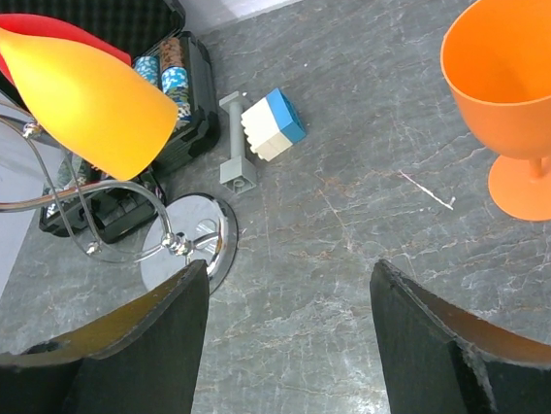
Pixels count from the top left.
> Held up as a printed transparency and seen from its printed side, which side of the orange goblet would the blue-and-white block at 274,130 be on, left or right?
left
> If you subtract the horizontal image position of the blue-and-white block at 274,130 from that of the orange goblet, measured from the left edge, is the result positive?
yes
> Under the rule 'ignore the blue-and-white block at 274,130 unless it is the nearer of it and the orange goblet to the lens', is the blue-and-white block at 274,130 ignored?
yes
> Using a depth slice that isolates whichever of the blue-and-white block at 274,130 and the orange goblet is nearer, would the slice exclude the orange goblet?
no
